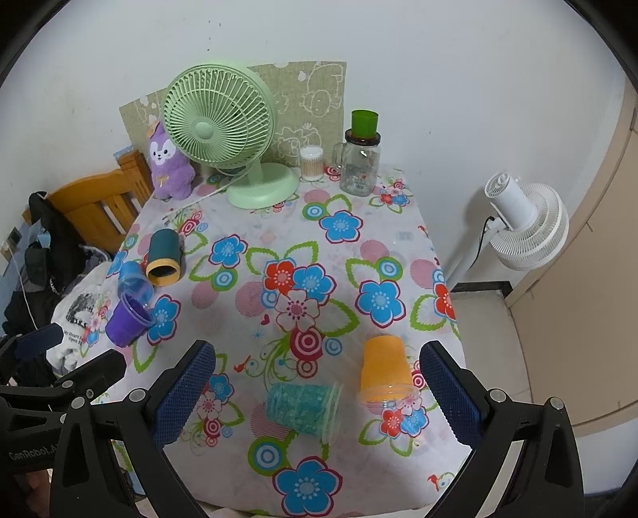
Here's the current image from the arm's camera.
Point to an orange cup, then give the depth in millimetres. (384, 368), 263 mm
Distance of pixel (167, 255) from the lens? 376 mm
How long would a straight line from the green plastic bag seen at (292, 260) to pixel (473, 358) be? No green plastic bag visible
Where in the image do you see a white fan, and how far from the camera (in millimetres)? (523, 228), 492 mm
